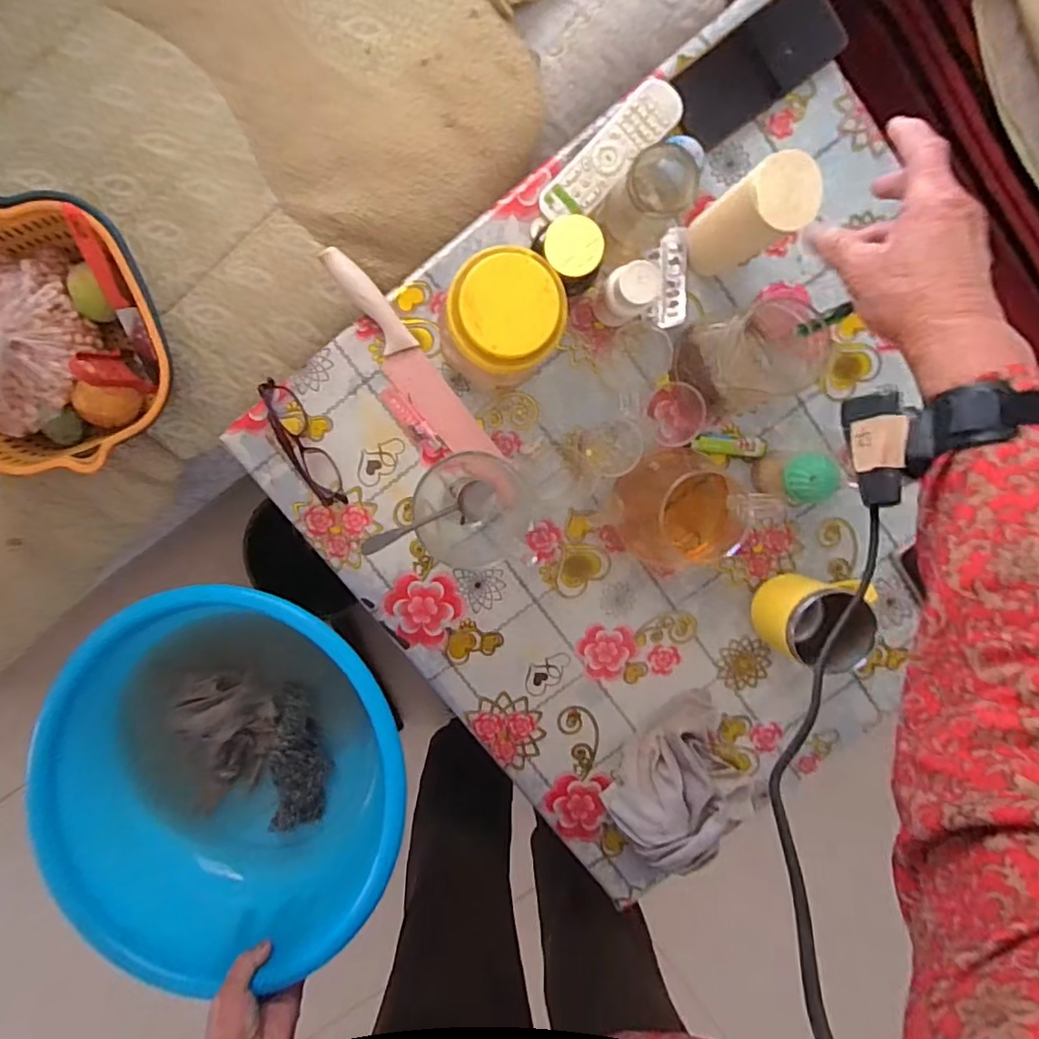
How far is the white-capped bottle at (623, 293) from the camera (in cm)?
55.6
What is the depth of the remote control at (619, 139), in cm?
56.2
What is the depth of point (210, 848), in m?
0.54
